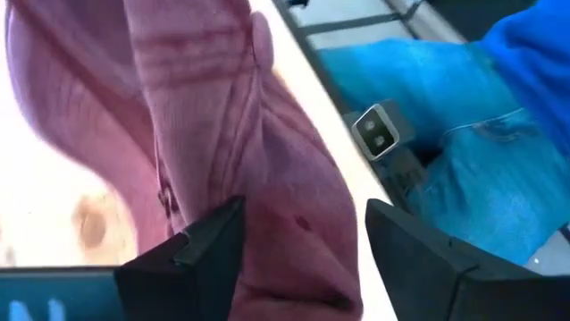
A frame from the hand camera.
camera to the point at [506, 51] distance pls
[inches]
The camera is separated from the point at [506, 51] by 20.3in.

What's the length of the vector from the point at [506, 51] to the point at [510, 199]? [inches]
As the crow flies, the point at [506, 51] to the point at [510, 199] is 10.7in.

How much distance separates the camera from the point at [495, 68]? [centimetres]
Relative to the camera, the point at [495, 68] sits at a depth of 52.1cm.

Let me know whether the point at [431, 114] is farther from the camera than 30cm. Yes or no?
yes

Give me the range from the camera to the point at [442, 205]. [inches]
In camera coordinates, the point at [442, 205] has a depth of 18.0in.

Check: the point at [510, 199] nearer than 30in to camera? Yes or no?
yes

